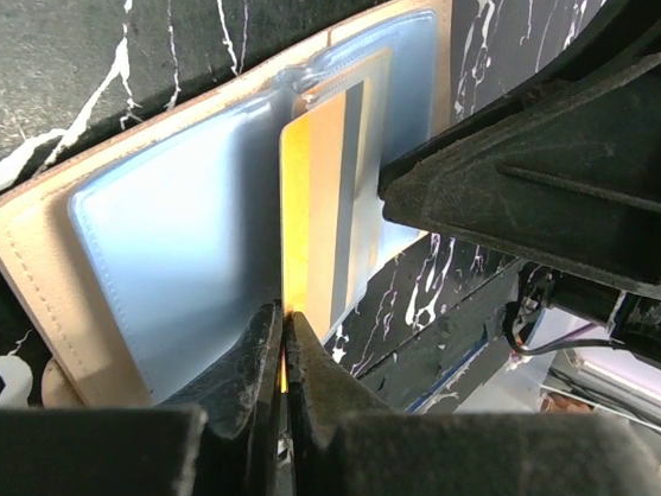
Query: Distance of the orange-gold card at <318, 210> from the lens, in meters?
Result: About 0.15 m
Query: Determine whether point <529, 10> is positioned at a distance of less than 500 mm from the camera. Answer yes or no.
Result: Yes
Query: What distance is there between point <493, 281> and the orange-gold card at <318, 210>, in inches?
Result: About 10 in
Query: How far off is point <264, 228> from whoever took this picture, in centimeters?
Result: About 14 cm
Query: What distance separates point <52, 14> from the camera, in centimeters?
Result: About 9 cm
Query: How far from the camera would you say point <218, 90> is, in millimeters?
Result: About 119 mm
